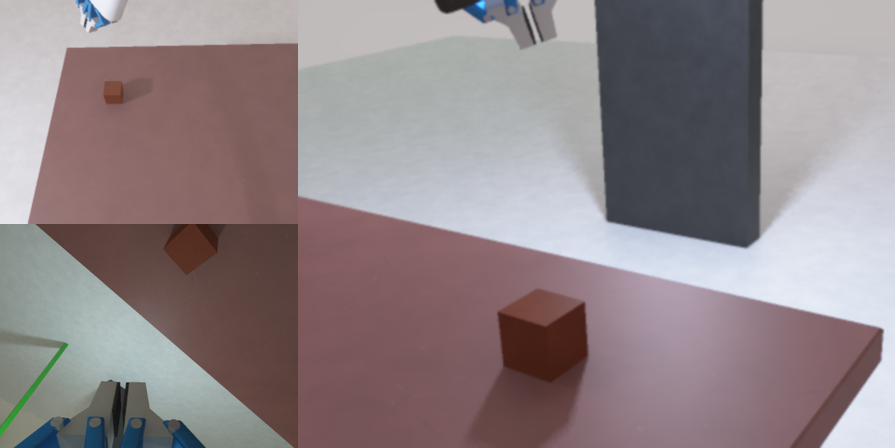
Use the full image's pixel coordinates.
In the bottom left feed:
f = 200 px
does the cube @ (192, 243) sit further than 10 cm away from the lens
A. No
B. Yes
B.
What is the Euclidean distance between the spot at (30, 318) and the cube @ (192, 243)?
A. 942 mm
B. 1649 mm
B.
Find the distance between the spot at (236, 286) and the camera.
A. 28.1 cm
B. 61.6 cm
A.
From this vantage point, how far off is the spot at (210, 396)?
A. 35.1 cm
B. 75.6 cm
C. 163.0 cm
C.
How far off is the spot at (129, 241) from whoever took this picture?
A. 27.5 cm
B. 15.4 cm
A.
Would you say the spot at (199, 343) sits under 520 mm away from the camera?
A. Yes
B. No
A.
